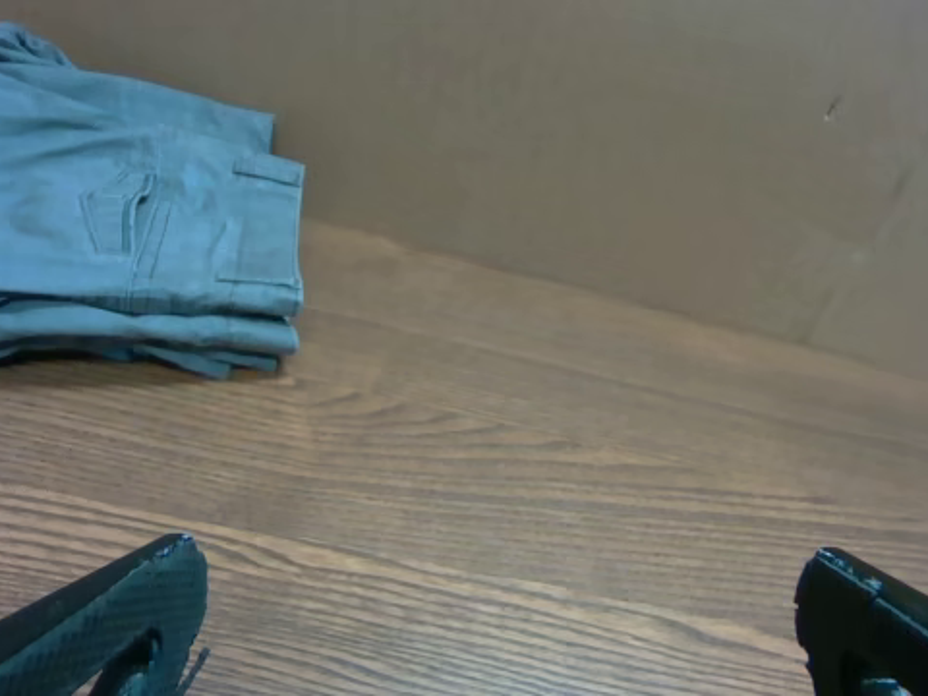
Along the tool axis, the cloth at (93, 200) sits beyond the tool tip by 0.312 m.
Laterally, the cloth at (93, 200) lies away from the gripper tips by 0.254 m left.
